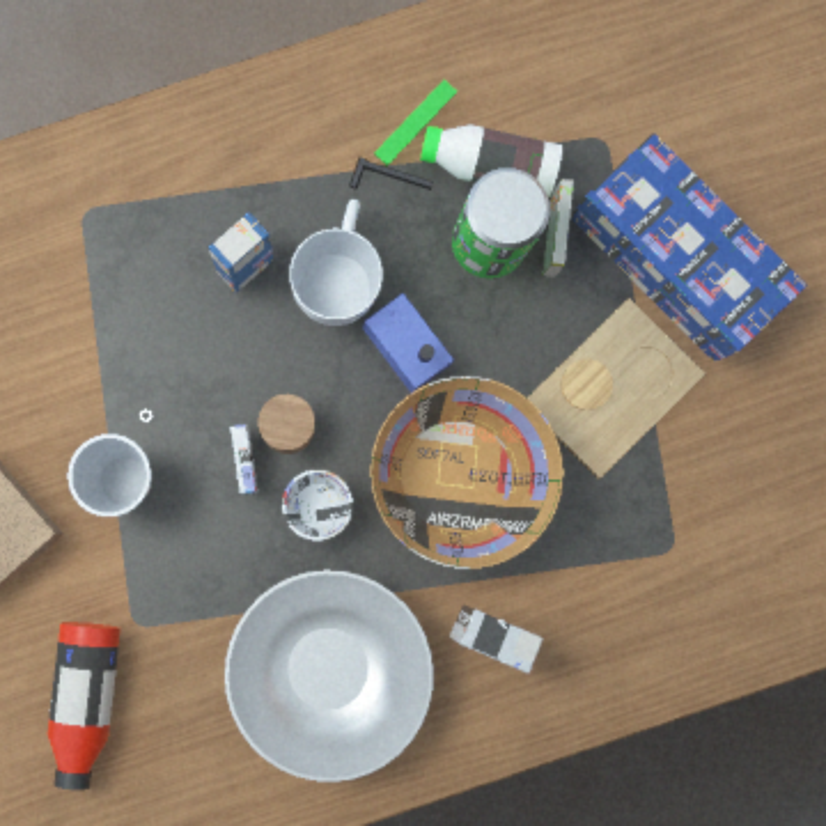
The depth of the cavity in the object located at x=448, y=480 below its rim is 7.5 centimeters.
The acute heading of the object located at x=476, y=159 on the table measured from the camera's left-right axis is 13 degrees.
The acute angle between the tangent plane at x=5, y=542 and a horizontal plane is 0 degrees.
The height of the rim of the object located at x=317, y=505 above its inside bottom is 3.6 centimeters.
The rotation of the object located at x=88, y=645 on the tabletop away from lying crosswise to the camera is 85 degrees.
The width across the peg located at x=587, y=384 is 4.4 centimeters.
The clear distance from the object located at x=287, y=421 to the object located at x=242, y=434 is 1.0 centimeters.
